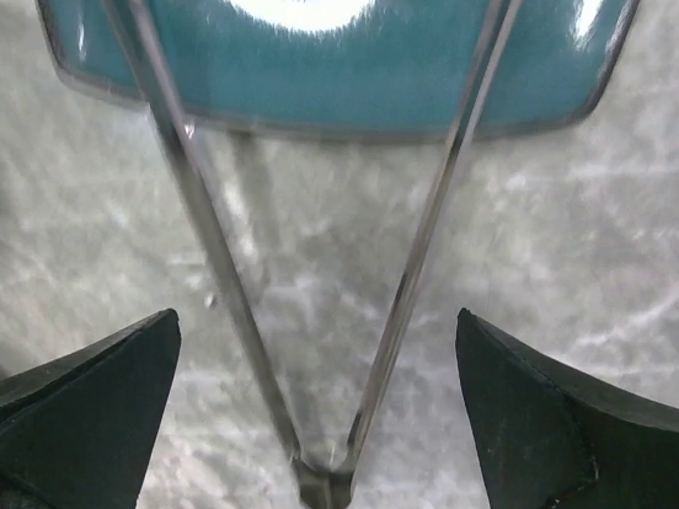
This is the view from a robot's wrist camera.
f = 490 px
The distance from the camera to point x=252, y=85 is 15cm.
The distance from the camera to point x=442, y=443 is 22cm.
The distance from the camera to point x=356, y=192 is 18cm.
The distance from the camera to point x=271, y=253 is 19cm.
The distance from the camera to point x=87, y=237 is 19cm.
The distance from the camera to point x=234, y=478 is 22cm.
